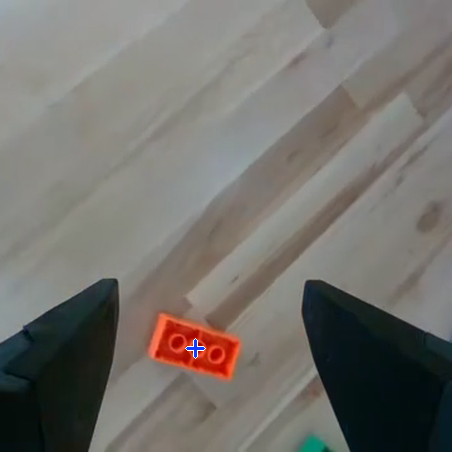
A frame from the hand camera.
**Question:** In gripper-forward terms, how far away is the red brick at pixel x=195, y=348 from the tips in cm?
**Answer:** 17

